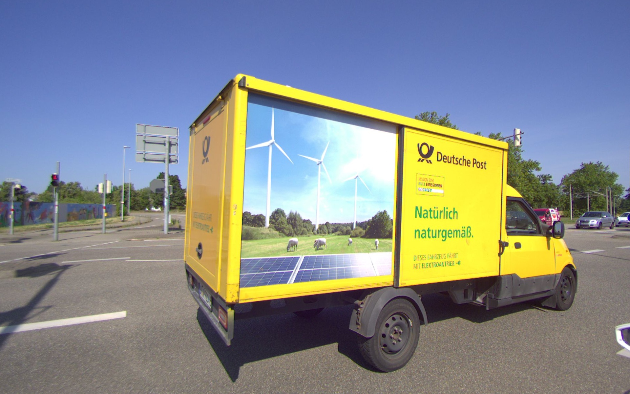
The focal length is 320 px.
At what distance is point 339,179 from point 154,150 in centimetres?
134

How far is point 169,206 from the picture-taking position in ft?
6.46

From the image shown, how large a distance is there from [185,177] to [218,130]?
1.18ft

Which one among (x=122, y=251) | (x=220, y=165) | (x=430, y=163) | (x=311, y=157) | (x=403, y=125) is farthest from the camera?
(x=122, y=251)

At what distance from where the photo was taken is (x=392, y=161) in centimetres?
286

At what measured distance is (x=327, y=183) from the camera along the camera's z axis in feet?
8.42

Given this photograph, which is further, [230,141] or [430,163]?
[430,163]

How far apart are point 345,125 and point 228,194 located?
1077 mm

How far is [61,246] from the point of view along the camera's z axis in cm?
1119

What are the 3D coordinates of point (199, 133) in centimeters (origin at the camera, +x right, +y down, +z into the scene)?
(-75, -40, 207)

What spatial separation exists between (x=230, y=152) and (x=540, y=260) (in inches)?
172

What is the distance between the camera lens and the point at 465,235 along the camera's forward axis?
340 centimetres

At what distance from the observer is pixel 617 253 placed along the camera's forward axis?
10143 mm

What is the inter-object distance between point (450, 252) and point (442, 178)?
73 centimetres

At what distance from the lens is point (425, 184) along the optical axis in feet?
10.1

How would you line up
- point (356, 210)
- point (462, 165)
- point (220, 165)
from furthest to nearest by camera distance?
point (462, 165) > point (356, 210) > point (220, 165)

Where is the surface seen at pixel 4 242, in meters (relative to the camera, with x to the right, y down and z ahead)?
(-12.68, 1.68, 13.06)

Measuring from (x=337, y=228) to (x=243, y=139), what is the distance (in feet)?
3.25

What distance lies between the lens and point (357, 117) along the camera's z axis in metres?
2.64

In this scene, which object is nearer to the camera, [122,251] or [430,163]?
[430,163]

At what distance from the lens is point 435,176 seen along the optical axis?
10.4 ft

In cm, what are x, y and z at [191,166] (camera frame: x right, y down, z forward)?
(-80, -20, 206)

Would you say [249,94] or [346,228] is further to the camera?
[346,228]
